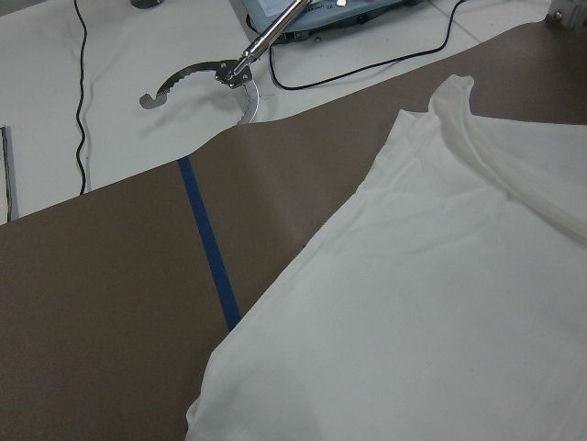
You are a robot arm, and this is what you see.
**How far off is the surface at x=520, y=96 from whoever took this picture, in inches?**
Roughly 14.0 in from the viewpoint.

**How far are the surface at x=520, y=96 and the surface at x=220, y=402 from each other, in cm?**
Looks like 33.0 cm.

